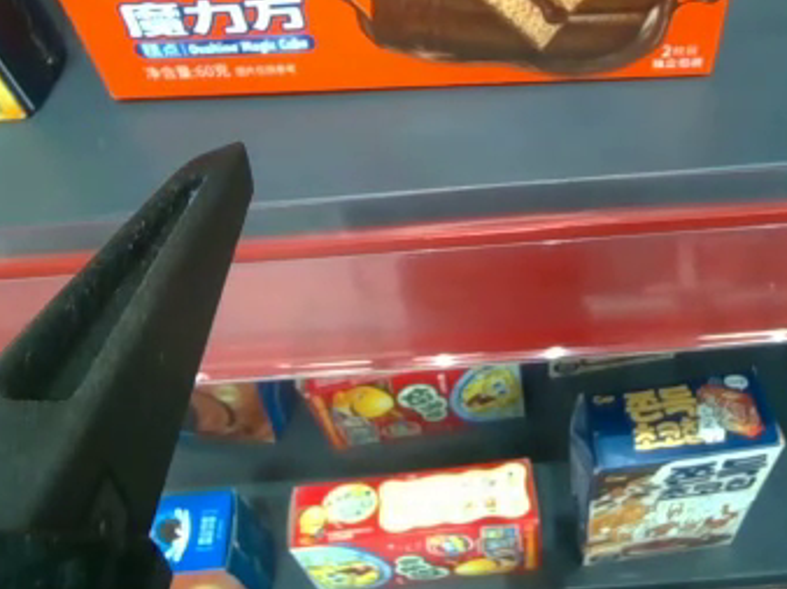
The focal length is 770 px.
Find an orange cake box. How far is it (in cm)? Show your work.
Pixel: (427, 524)
Endpoints: (289, 543), (539, 513)
Size in pixels = sqrt((539 - 289)^2 + (543 - 513)^2) = 252 px
Real size: about 14.0 cm
Depth = focal length * real size / size in pixels = 770 * 14.0 / 252 = 42.8 cm
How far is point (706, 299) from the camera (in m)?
0.187
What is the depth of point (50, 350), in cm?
8.4
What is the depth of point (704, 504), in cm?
42.1
